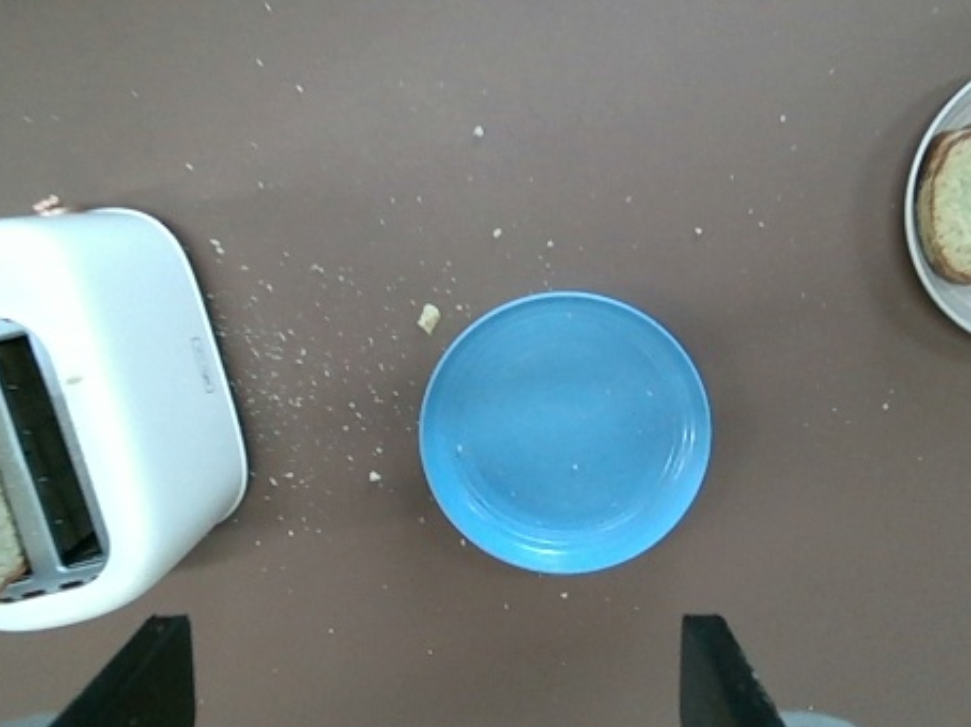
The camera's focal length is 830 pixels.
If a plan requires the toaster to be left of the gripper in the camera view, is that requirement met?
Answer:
Yes
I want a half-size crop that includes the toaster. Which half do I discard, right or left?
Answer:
Right
